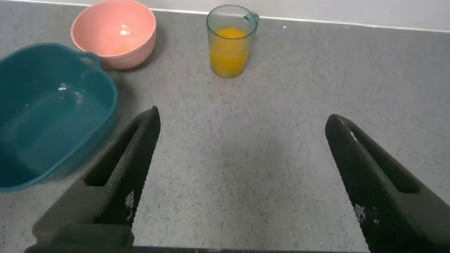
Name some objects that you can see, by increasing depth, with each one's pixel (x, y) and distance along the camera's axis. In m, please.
- teal plastic basin: [58, 105]; 0.411 m
- glass of orange juice: [231, 28]; 0.420 m
- pink bowl: [122, 33]; 0.470 m

